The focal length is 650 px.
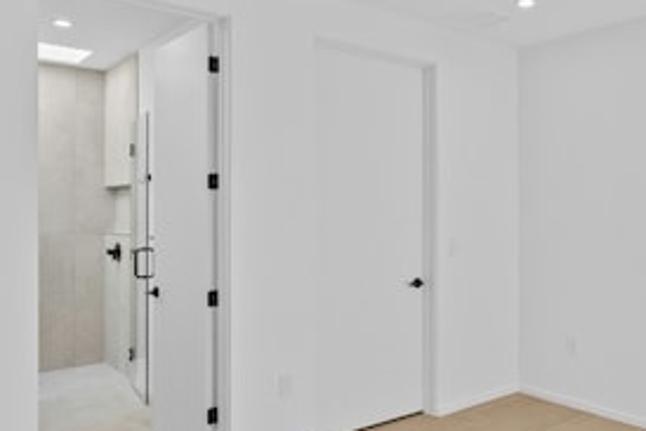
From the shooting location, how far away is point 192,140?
379cm

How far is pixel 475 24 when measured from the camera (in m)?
4.14

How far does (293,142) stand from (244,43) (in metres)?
0.56

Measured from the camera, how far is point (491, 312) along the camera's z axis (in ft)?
14.9

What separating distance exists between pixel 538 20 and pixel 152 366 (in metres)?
3.25

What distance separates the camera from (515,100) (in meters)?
4.66

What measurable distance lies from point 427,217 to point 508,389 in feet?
4.77

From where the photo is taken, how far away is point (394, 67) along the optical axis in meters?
4.18

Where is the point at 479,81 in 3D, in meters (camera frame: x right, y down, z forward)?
(1.11, -0.95, 4.45)

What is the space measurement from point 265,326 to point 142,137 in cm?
199

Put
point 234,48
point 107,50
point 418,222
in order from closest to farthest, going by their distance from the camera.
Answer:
point 234,48 < point 418,222 < point 107,50

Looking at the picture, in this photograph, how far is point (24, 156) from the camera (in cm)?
305

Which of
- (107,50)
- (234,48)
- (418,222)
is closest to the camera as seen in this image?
(234,48)

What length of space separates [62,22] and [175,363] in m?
2.22

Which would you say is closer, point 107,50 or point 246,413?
point 246,413

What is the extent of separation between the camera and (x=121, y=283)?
5771mm

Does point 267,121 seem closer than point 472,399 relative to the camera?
Yes

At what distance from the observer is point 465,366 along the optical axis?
440 centimetres

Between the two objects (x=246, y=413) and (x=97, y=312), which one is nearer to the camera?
(x=246, y=413)

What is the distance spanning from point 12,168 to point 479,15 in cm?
257

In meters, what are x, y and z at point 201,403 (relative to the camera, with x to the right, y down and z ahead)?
(-0.58, 0.98, 3.68)

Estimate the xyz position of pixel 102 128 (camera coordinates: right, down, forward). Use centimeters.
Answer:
(-173, -73, 612)

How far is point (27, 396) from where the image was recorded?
303cm
